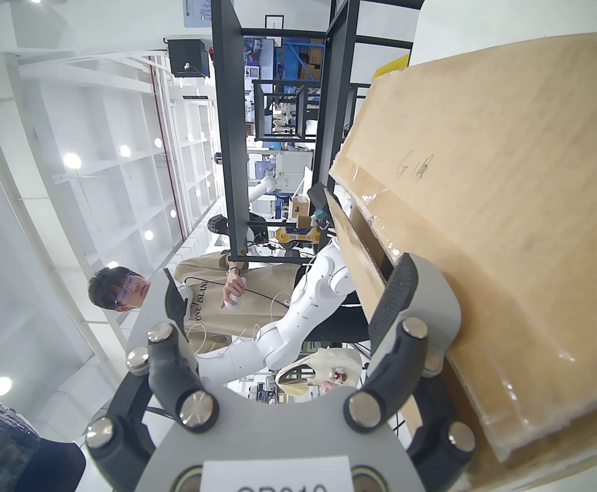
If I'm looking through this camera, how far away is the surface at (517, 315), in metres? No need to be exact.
0.07 m
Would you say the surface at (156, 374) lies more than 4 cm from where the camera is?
yes
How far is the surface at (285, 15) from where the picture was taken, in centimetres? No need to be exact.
253 cm
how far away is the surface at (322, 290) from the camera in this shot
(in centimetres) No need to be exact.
50 cm
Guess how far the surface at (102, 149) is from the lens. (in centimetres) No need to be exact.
348 cm
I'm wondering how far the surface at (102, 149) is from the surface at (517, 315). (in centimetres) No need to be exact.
494 cm
